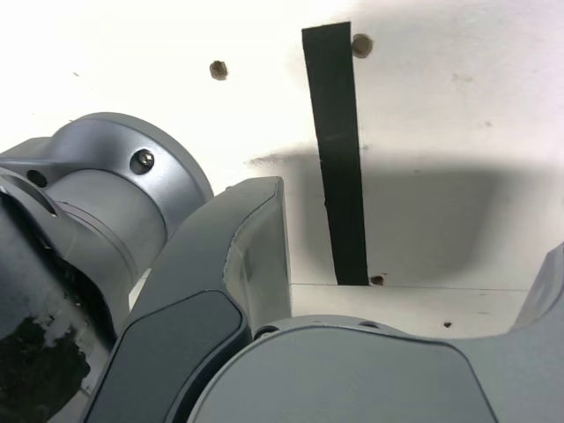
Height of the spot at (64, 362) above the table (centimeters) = 10.6
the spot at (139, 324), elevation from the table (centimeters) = 12.1
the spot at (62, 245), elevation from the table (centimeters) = 7.9
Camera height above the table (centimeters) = 15.7
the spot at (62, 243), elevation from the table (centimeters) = 7.8
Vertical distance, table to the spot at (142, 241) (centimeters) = 4.2
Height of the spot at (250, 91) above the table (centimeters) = 0.0
